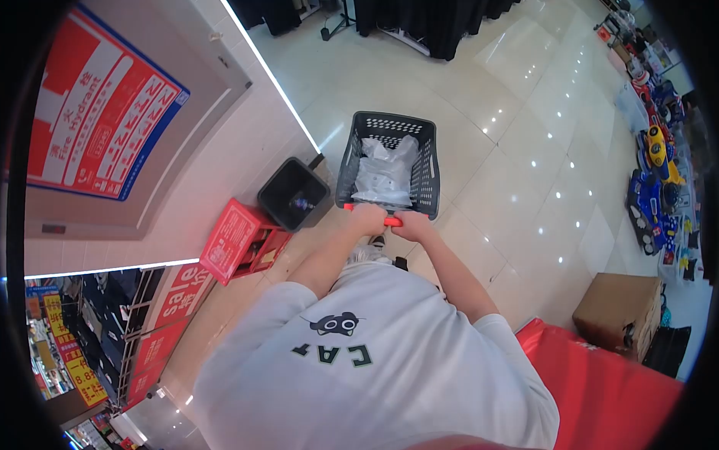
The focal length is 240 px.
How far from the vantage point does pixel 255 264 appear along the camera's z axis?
46.91 inches

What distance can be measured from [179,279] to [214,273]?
24.5 cm

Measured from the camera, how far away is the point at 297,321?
0.789ft

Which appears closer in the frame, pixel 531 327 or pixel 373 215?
pixel 373 215

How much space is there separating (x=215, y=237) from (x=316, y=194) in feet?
2.166

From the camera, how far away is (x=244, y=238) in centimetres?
94.7

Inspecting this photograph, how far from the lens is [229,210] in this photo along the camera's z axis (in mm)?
934

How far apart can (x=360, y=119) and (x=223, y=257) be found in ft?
2.954

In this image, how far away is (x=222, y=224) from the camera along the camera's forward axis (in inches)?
36.84

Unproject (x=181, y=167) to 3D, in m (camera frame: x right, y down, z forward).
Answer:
(-0.525, -0.170, 0.532)

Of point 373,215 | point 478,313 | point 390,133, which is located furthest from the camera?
point 390,133

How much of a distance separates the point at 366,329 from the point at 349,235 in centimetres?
35.5

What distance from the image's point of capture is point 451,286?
42.3 centimetres

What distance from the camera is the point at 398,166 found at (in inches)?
49.78

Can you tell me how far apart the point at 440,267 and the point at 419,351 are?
11.08 inches

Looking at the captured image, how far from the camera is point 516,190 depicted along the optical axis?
4.670ft

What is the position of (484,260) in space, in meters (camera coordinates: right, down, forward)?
(0.878, 0.248, 1.473)

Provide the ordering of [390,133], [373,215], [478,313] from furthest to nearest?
[390,133], [373,215], [478,313]

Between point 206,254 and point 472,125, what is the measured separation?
1866mm

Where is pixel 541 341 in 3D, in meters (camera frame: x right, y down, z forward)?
(1.232, 0.785, 1.084)

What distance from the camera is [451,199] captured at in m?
1.574

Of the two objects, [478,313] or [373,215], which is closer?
[478,313]

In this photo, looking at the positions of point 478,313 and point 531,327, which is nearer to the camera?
point 478,313
